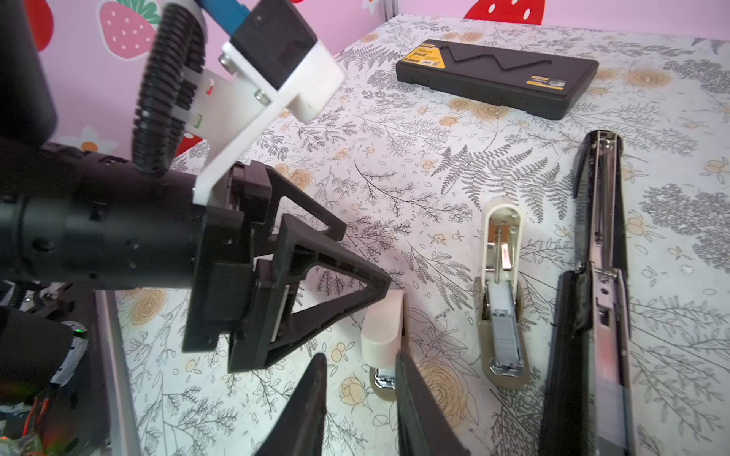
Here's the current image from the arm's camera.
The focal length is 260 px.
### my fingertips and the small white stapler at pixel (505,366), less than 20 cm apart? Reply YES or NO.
YES

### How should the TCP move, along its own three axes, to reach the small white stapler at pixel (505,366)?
9.2 cm to the right; 6.0 cm down; 4.2 cm forward

